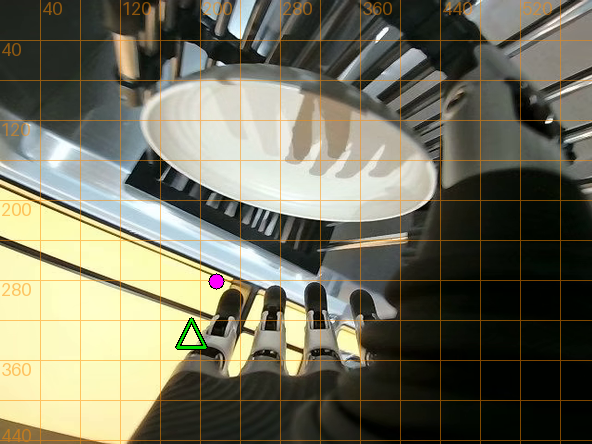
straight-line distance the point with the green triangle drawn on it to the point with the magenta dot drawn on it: 7.4cm.
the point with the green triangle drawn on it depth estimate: 38.1cm.
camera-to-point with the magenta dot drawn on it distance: 39.9cm.
